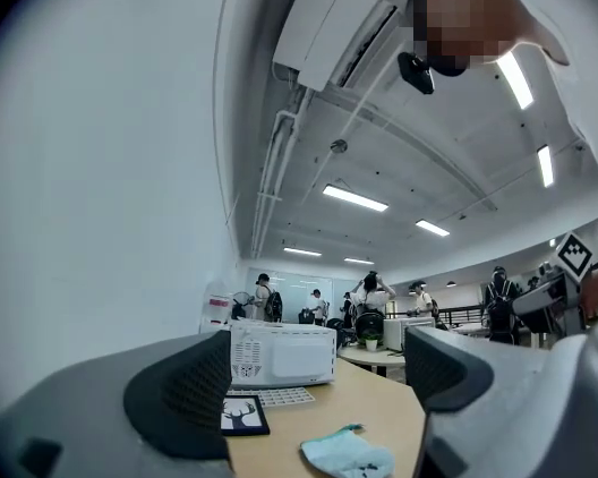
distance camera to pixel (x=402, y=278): 5.16 m.
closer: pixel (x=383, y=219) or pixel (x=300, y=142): Pixel (x=300, y=142).
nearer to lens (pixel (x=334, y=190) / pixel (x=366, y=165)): Pixel (x=334, y=190).
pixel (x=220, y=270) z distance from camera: 2.49 m.
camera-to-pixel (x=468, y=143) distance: 1.82 m.
